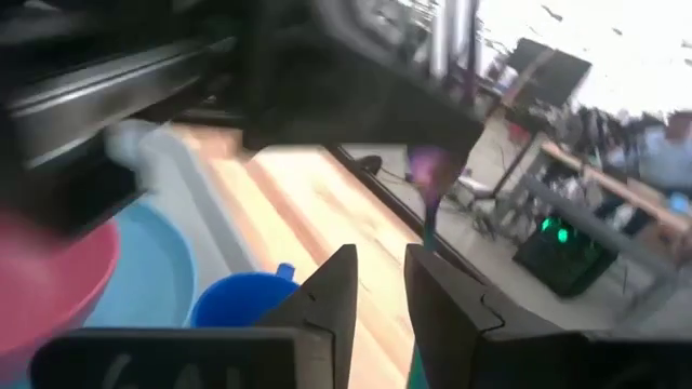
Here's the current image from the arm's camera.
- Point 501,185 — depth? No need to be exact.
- 3405 mm.
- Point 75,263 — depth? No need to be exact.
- 223 mm.
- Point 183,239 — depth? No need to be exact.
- 317 mm.
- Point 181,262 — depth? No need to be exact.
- 309 mm.
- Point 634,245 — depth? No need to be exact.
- 2476 mm.
